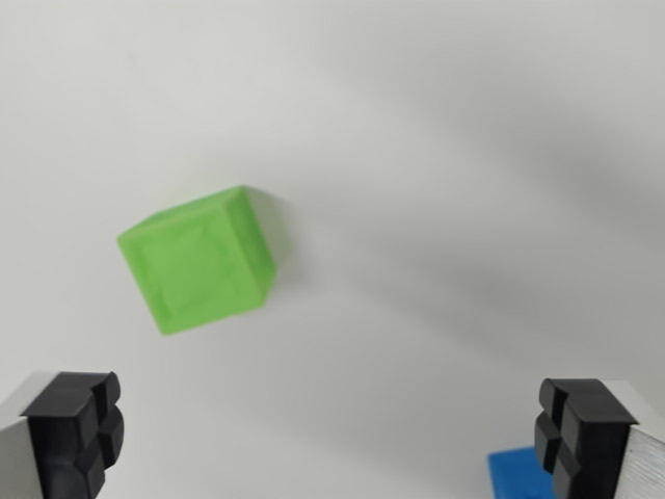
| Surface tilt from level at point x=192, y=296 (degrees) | 2 |
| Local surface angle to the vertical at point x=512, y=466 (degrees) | 7 |
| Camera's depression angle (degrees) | 75 |
